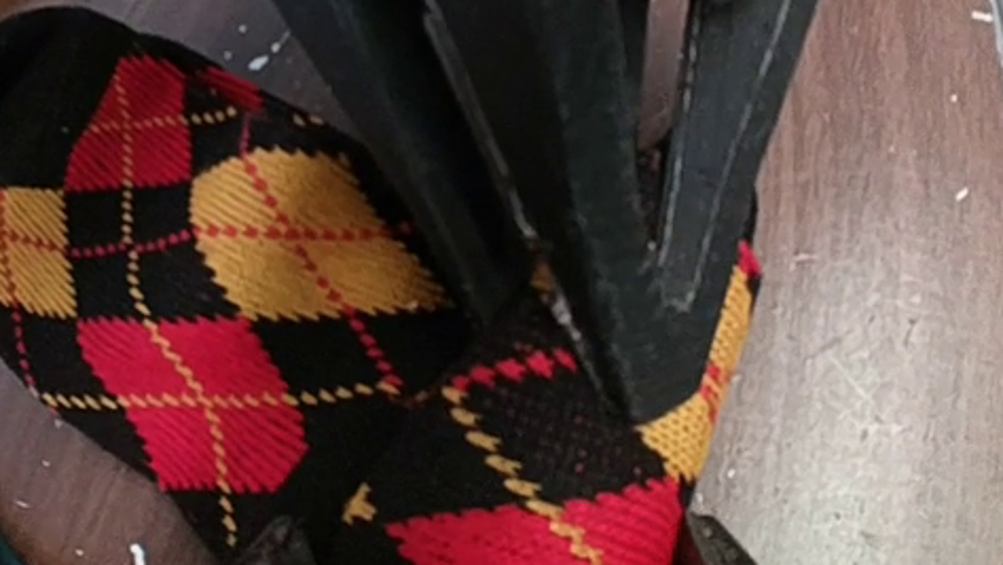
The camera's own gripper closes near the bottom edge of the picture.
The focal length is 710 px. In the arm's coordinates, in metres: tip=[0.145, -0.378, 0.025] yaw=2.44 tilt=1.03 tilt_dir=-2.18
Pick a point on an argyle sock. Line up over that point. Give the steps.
Argyle sock: pixel (176, 252)
Going straight down, the gripper lands at: (491, 553)
Error right in the image ≈ -0.060 m
Error up in the image ≈ 0.052 m
Image right, in the arm's axes = (cos(yaw), sin(yaw)) = (cos(2.44), sin(2.44)) = (-0.764, 0.645)
Image up, in the arm's axes = (-sin(yaw), cos(yaw)) = (-0.645, -0.764)
Move = error right · image right + error up · image up = -0.060 · (-0.764, 0.645) + 0.052 · (-0.645, -0.764) = (0.012, -0.078) m
Target = tip + move = (0.145, -0.378) + (0.012, -0.078) = (0.157, -0.456) m
Length of the move = √(0.012² + (-0.078)²) = 0.079 m
Lined up already (within 0.02 m)? 0.079 ≥ 0.02, so no
